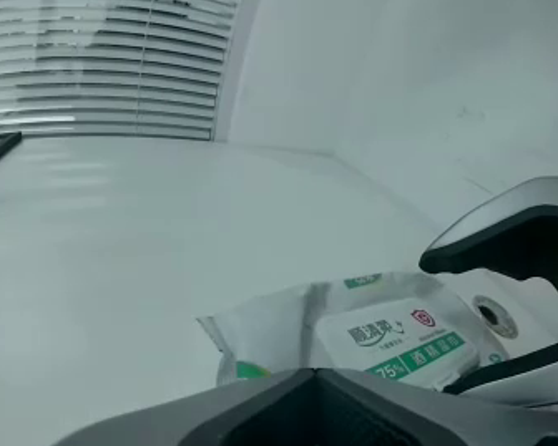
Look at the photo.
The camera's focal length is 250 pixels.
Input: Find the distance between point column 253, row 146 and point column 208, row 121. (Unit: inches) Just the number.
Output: 5
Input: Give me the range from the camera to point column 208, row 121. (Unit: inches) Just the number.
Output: 22
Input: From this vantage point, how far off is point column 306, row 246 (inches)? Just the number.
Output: 10
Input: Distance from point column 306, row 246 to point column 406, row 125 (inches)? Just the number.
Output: 16
